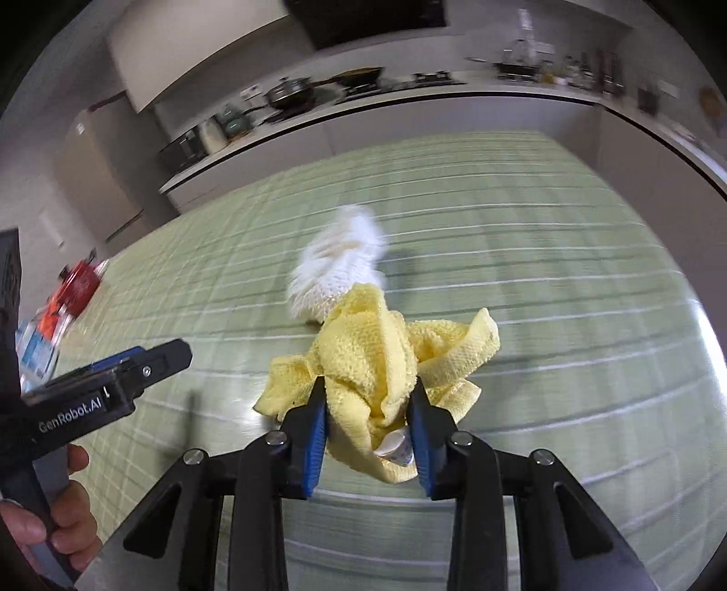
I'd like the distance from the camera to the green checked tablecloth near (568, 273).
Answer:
16.0 centimetres
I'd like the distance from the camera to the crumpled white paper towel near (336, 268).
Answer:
16.8 centimetres
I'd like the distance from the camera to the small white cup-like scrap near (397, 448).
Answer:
9.3 centimetres
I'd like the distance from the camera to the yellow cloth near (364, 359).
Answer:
10.1 centimetres
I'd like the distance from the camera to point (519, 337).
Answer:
14.5 centimetres
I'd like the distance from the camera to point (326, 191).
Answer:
32.5 centimetres
